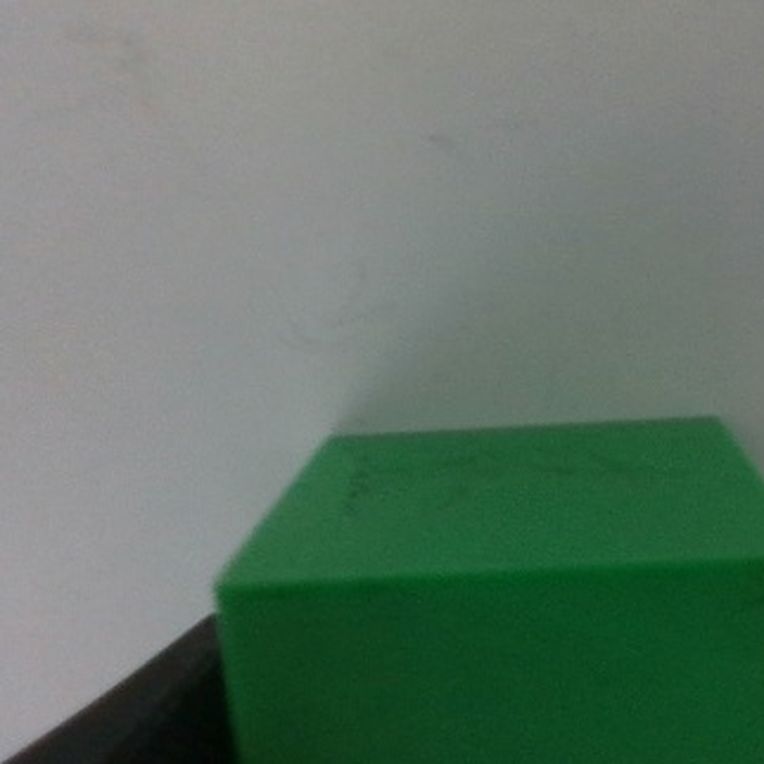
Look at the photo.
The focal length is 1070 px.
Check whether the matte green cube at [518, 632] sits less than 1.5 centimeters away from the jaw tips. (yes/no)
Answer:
no
